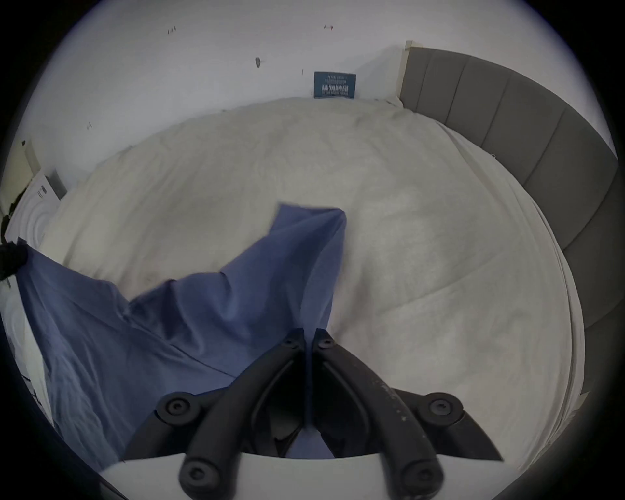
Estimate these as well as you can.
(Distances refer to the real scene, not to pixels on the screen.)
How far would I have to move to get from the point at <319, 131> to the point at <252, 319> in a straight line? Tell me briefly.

Looks like 330 mm.

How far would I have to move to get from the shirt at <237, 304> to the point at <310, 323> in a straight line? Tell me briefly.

Looks like 56 mm.

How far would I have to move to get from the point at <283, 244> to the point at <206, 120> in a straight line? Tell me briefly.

Looks like 614 mm.

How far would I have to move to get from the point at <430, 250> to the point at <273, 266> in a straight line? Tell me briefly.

Looks like 146 mm.

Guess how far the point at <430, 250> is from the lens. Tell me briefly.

That's 156 mm.

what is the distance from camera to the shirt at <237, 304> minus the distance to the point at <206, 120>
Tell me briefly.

Roughly -318 mm.

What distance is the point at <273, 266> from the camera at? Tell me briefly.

About 142 mm.

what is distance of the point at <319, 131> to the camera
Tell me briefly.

Roughly 300 mm from the viewpoint.

